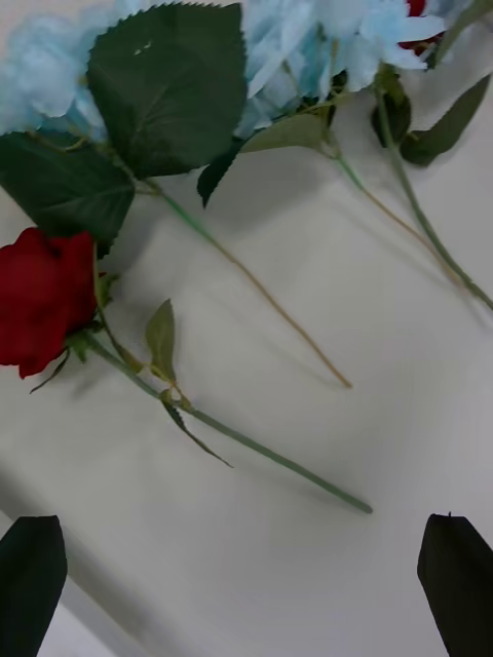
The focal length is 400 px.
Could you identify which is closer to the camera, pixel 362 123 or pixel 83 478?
pixel 83 478

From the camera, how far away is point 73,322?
23.4cm

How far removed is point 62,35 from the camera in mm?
215

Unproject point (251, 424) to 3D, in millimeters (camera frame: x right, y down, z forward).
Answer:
(5, 70, 295)

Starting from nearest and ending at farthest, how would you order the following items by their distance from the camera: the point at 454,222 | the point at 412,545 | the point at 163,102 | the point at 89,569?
the point at 163,102, the point at 89,569, the point at 412,545, the point at 454,222

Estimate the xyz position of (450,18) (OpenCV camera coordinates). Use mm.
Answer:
(162, -244, 313)

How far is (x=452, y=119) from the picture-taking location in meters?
0.327

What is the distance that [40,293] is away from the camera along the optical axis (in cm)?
22.1

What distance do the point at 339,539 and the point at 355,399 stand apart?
0.105 m

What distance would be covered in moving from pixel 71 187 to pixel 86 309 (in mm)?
76

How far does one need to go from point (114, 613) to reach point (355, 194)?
0.357 m

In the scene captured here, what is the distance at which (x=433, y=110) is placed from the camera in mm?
366

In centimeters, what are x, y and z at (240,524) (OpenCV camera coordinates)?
(-0.2, 13.9, 28.5)

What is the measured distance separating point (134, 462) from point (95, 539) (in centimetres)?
5.4

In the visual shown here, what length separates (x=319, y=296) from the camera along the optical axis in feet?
1.046

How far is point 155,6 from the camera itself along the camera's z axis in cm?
21.8

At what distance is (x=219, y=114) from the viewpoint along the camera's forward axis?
222mm

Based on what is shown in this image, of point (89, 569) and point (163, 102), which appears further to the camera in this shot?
point (89, 569)

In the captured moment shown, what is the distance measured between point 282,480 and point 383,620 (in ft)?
0.435

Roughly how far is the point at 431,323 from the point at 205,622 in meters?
0.284

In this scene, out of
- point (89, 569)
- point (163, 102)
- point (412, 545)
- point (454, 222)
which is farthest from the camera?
point (454, 222)

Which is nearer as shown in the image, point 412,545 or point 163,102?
point 163,102

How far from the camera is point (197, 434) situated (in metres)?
0.286
